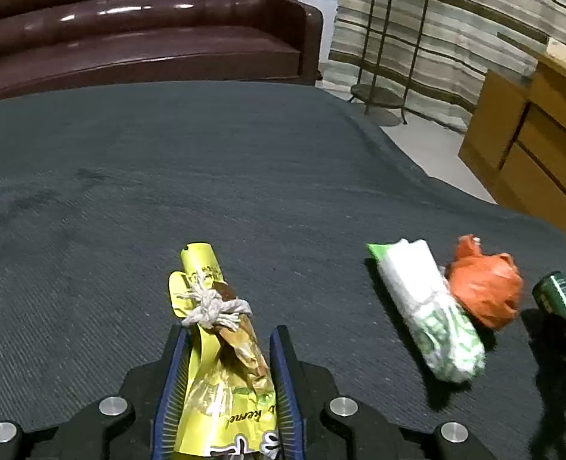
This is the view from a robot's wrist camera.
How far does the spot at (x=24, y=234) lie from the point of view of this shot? Approximately 17.8 cm.
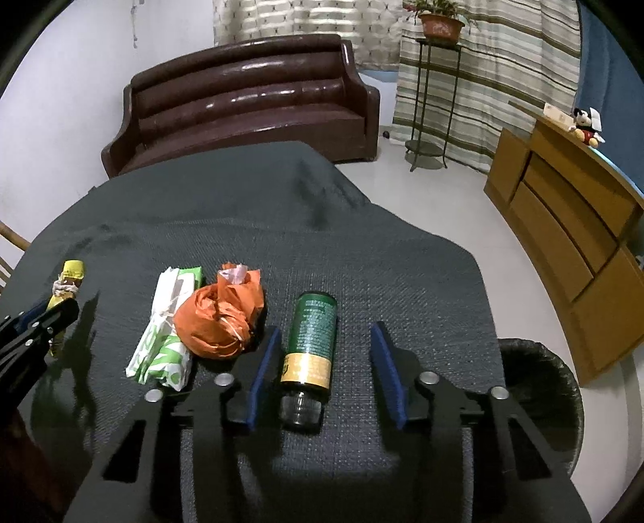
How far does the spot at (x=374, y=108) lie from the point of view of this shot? Approximately 125.9 cm.
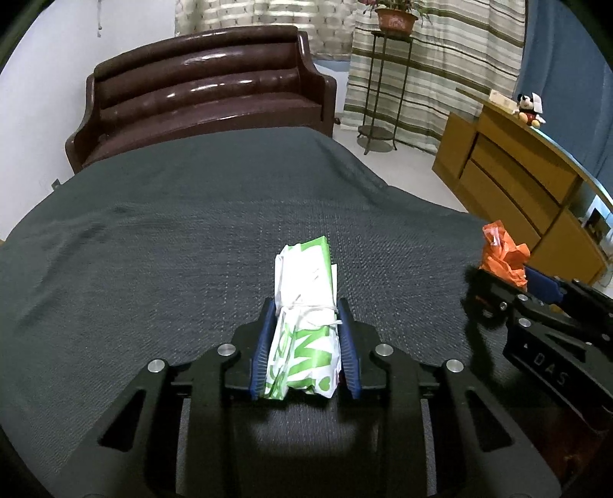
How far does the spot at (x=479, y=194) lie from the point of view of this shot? Approximately 105.7 cm.
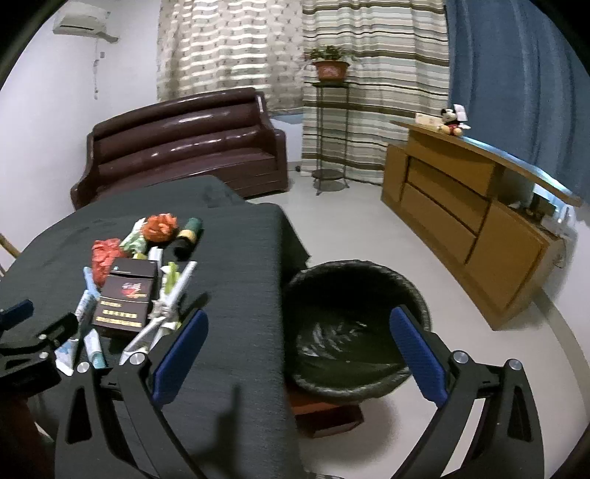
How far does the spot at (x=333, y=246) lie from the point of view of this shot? Approximately 125.5 cm.
